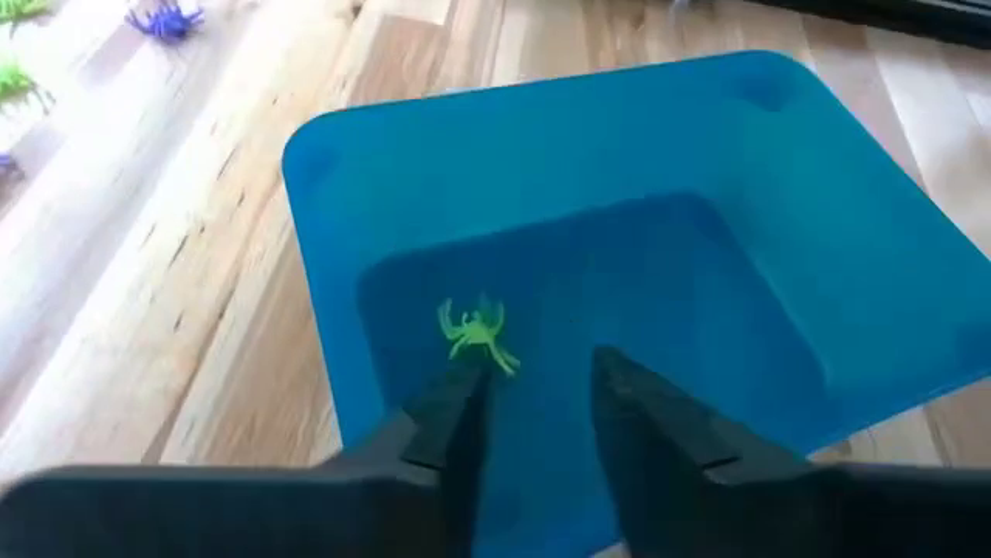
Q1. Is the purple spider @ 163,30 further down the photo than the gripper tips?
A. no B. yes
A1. A.

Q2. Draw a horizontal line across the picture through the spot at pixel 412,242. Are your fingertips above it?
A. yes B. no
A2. B.

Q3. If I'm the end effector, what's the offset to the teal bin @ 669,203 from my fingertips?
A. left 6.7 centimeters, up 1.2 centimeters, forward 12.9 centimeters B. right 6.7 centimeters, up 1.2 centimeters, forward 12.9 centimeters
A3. B.

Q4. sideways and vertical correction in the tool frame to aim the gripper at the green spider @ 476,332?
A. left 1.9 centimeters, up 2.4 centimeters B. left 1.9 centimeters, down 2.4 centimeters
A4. B.

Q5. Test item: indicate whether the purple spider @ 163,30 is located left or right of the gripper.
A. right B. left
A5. B.

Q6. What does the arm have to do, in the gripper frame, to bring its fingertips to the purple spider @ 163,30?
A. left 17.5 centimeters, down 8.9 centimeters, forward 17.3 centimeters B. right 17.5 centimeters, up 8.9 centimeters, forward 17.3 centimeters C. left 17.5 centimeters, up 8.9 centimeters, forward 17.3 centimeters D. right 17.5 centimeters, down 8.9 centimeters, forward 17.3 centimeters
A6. C.

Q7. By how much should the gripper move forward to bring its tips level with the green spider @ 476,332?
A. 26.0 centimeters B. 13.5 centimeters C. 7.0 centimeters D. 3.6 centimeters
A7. C.

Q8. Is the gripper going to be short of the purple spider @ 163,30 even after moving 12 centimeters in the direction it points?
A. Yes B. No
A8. A.

